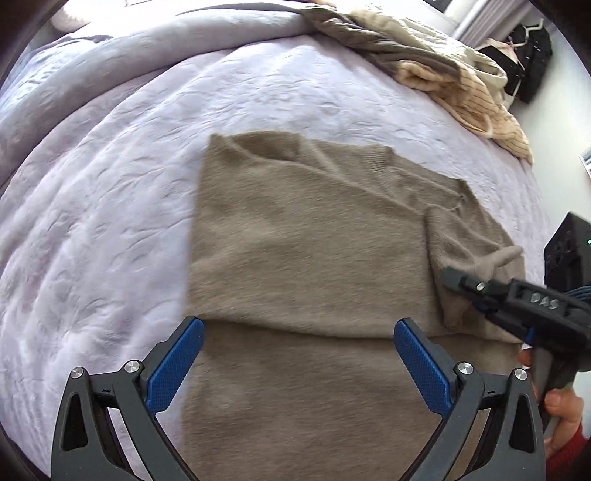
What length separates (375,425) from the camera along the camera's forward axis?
12.9cm

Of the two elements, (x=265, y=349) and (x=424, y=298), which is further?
(x=424, y=298)

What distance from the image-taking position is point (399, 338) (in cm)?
10.0

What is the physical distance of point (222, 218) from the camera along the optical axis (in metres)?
0.163

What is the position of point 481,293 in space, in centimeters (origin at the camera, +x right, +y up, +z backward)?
(14.9, -3.6, -13.6)

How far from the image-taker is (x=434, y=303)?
0.173 m

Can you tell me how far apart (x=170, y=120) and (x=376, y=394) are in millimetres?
315

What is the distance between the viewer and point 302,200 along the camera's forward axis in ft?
0.595

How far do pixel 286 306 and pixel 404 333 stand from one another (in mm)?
77

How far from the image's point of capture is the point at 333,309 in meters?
0.151

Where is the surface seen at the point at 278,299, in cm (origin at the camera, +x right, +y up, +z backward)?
(-1.1, -3.3, -14.7)

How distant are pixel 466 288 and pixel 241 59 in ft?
1.310

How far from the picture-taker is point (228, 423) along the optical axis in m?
0.114

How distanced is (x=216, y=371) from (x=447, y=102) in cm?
61.4

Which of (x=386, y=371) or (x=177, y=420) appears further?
(x=386, y=371)

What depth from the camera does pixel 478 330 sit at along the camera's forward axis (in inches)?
6.64

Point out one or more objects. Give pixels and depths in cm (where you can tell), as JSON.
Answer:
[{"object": "brown sweater", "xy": [307, 252], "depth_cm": 16.4}, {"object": "pale bedspread", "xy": [111, 192], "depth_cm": 14.9}, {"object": "grey blanket", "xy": [92, 74]}, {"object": "white wall", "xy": [565, 122]}]
